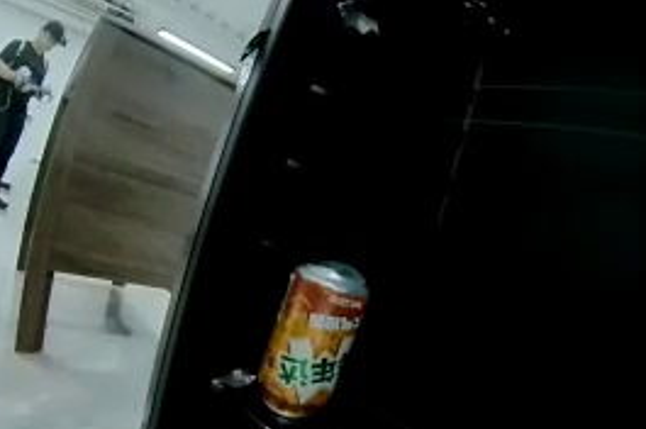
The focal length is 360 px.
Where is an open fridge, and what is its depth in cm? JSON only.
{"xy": [644, 208], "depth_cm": 29.5}
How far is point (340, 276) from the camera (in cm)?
26.1
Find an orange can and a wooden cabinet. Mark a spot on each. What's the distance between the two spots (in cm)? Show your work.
Orange can: pixel (315, 342), depth: about 25.7 cm
Wooden cabinet: pixel (118, 198), depth: about 77.6 cm
Gap across the image: about 51.0 cm
Depth gap = 77.6 - 25.7 = 51.9 cm
Distance = sqrt(gap across the image^2 + depth gap^2) = sqrt(51.0^2 + 51.9^2) = 72.8 cm
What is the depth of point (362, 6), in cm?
27.0
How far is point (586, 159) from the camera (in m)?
0.34
